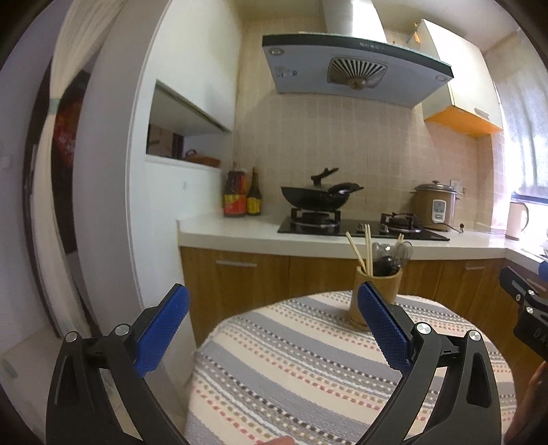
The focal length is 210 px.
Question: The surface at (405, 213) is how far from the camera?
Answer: That's 1.14 meters.

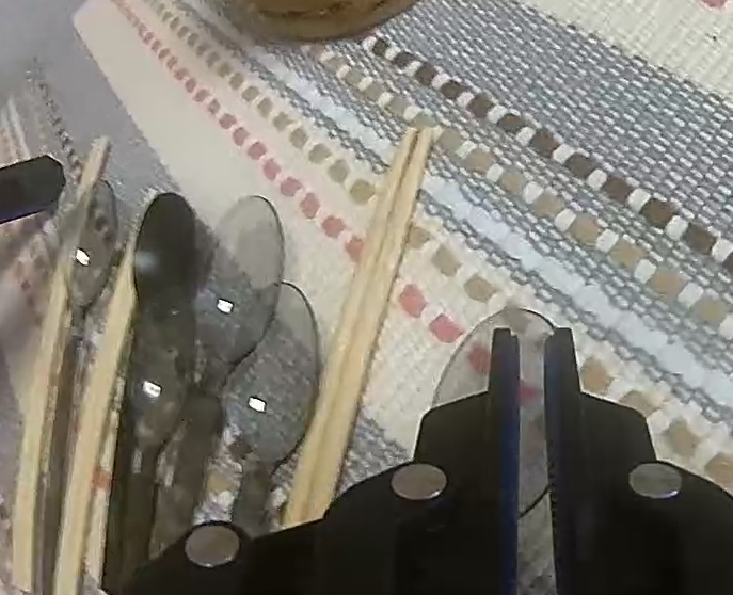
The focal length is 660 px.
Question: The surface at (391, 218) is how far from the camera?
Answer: That's 0.19 meters.

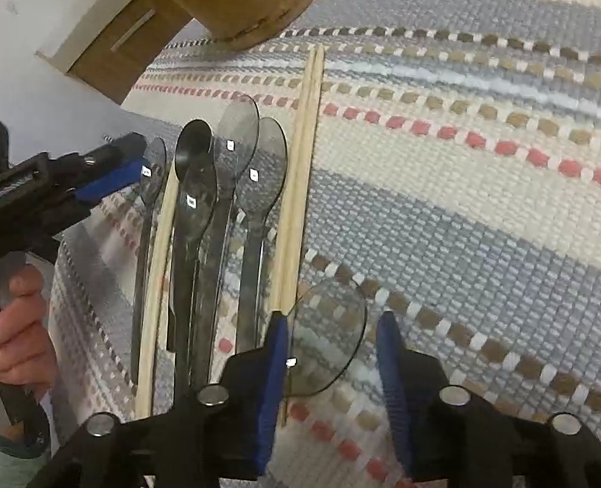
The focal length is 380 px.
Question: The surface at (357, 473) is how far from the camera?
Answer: That's 0.12 meters.

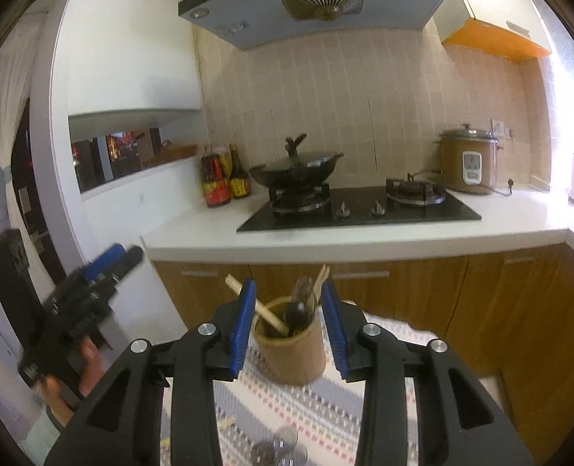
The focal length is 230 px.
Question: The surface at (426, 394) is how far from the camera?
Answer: That's 0.05 meters.

